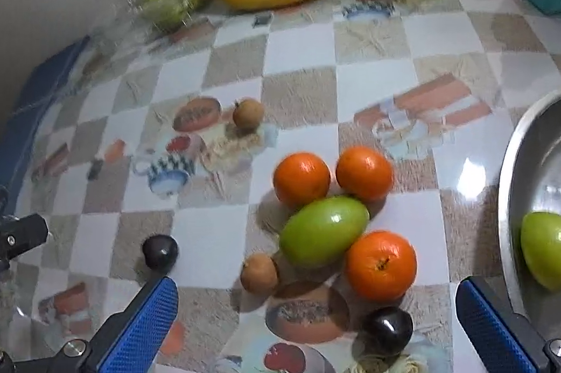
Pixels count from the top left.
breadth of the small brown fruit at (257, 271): 22 millimeters.
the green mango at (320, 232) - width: 34 millimeters.
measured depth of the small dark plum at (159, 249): 215 millimeters.
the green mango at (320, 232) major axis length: 52 millimeters.
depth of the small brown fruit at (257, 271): 190 millimeters.
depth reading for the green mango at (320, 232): 181 millimeters.
